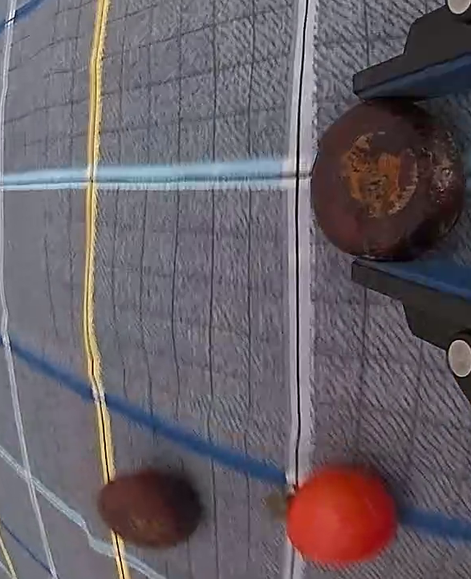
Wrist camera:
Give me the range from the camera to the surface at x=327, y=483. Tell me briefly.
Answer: Around 13.1 cm.
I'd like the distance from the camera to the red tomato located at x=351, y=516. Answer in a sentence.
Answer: It's about 12.4 cm away.
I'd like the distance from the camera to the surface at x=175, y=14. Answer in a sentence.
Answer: Its depth is about 16.1 cm.
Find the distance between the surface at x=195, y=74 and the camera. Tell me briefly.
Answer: 16.0 cm from the camera.
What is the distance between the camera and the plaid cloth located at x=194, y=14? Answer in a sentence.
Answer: The plaid cloth located at x=194, y=14 sits about 15.5 cm away.
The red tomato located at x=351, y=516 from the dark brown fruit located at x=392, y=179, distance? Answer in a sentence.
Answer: They're about 9.0 cm apart.
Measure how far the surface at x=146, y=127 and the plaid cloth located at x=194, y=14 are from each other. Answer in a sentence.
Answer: They're about 4.7 cm apart.
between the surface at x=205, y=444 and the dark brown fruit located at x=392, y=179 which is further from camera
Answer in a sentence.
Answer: The surface at x=205, y=444 is farther.
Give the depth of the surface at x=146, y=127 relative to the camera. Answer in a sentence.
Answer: It's roughly 18.0 cm from the lens.
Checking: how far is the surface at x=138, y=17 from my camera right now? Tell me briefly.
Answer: Approximately 17.4 cm.
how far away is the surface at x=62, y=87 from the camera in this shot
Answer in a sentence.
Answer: I'd estimate 21.6 cm.
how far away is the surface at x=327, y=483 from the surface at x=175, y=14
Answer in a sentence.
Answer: It's about 16.7 cm.
